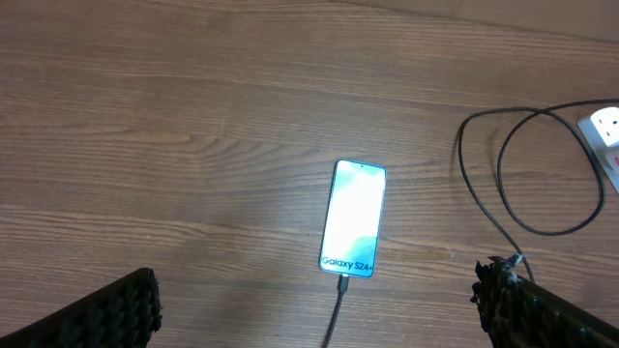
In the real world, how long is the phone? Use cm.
about 15.6 centimetres

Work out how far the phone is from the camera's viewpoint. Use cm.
about 43.3 centimetres

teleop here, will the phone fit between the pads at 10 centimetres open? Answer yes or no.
yes

